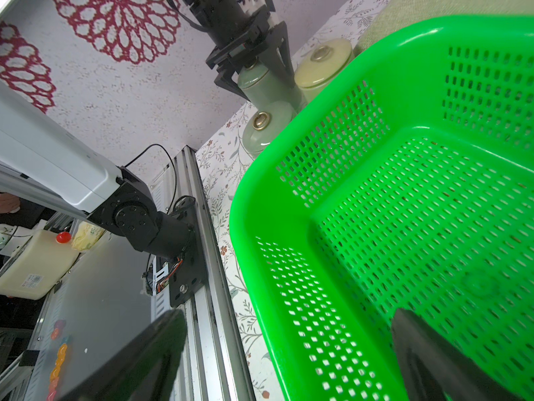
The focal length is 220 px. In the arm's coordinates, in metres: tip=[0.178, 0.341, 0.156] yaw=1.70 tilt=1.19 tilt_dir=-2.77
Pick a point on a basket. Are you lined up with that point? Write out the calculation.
Basket: at (425, 196)
Going straight down, the gripper lands at: (371, 352)
Error right in the image: about 0.079 m
Error up in the image: about 0.122 m
Image right, in the arm's axes = (cos(yaw), sin(yaw)) = (cos(1.70), sin(1.70)) = (-0.129, 0.992)
Image up, in the arm's axes = (-sin(yaw), cos(yaw)) = (-0.992, -0.129)
Move = error right * image right + error up * image up = 0.079 * (-0.129, 0.992) + 0.122 * (-0.992, -0.129) = (-0.131, 0.063) m
Goal = tip + move = (0.178, 0.341) + (-0.131, 0.063) = (0.047, 0.404) m
Length of the move = sqrt((-0.131)^2 + 0.063^2) = 0.145 m
Lined up (within 0.02 m)? 0.145 >= 0.02, so no
